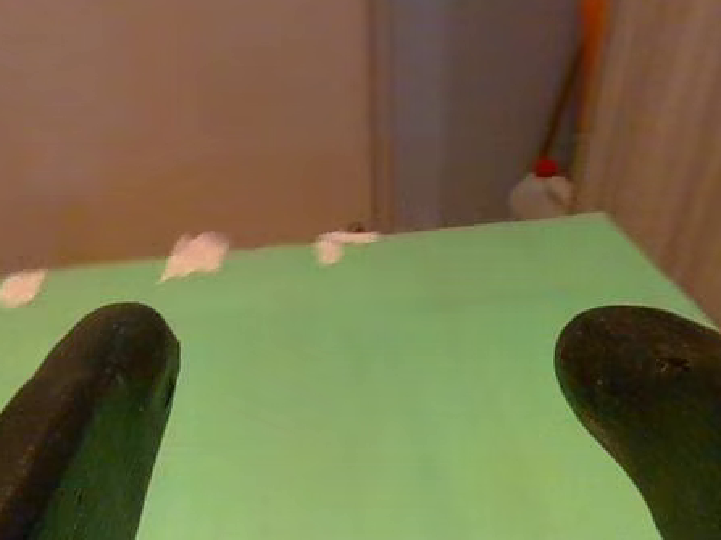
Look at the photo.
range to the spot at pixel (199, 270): 50.3 centimetres.
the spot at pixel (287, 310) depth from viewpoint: 45.3 centimetres.
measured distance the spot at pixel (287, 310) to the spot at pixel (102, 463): 38.3 centimetres.
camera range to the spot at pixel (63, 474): 6.1 centimetres.
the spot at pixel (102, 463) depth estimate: 7.0 centimetres.
